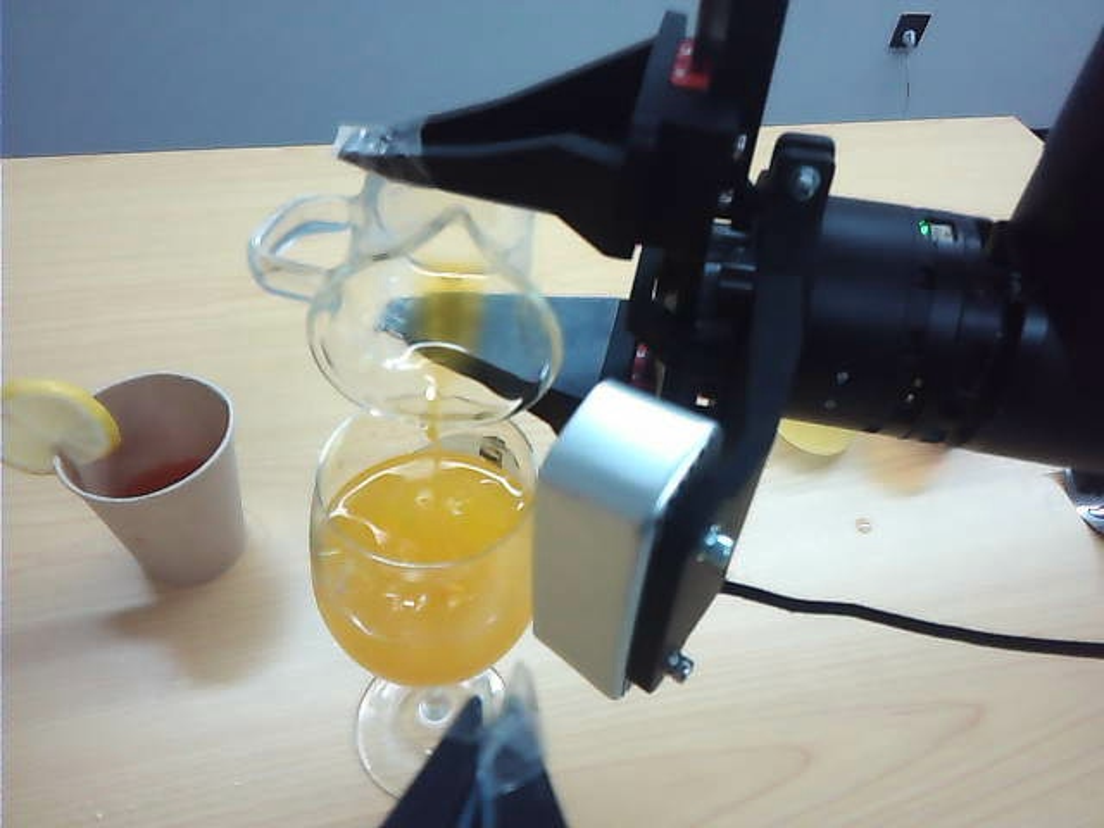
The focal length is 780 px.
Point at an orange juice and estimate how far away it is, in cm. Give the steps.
Location: (420, 564)
Endpoints: (421, 452), (421, 683)
Size in pixels = 683 - 452 = 231 px
True size: about 7.3 cm
Depth = focal length * true size / size in pixels = 780 * 7.3 / 231 = 24.6 cm
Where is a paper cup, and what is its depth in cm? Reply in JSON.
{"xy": [166, 492], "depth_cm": 33.7}
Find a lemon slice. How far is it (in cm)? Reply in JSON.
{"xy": [52, 418], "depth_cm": 33.7}
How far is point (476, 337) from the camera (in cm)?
19.5
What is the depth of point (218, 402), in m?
0.378
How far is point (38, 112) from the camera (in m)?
1.562
